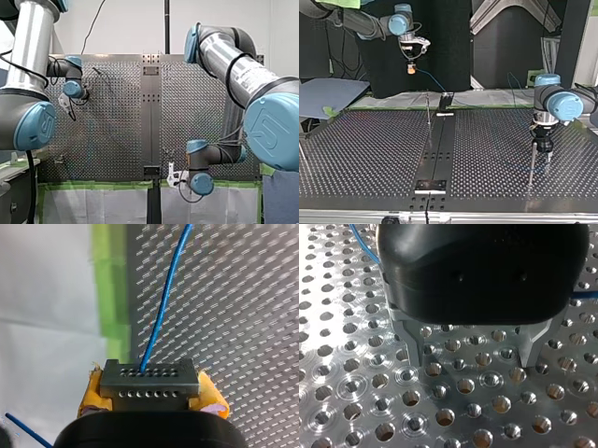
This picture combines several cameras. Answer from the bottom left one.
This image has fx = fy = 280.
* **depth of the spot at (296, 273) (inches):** 14.2
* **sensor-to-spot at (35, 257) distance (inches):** 17.4
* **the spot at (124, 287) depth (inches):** 16.7
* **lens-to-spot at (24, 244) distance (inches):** 17.3
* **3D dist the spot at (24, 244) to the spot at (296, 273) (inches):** 15.4
